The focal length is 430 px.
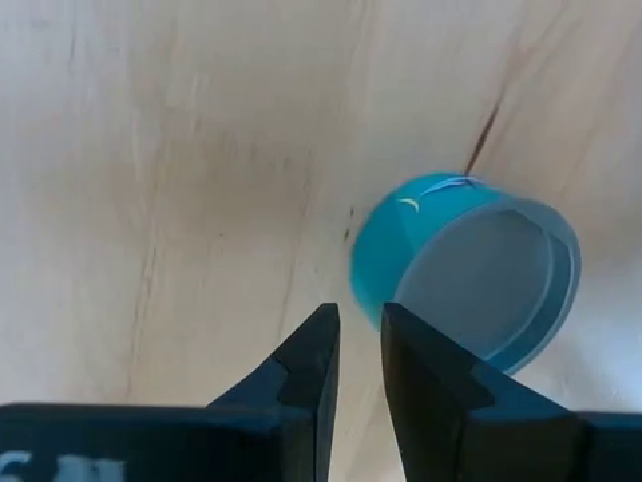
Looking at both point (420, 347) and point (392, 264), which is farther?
point (392, 264)

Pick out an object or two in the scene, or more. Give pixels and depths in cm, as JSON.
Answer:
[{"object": "teal-sided can", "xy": [468, 284], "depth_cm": 13.5}]

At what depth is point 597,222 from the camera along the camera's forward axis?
172 mm

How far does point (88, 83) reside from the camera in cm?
10.6

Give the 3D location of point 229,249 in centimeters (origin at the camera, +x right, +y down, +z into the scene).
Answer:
(-2.8, 0.3, 13.3)

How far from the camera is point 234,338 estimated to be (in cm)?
14.5

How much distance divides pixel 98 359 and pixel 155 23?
0.099 meters

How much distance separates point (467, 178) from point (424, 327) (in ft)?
0.229

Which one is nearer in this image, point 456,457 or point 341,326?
point 456,457

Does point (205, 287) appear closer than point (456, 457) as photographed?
No

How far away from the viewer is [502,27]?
13.0 cm

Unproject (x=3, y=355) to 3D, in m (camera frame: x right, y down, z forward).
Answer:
(-0.094, 0.034, 0.125)

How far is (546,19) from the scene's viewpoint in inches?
5.25

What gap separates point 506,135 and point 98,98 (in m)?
0.124

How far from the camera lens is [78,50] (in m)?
0.103

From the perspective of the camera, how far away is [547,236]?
0.132 metres

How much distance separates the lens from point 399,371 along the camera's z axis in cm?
8.7

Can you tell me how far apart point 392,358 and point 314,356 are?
2.5cm
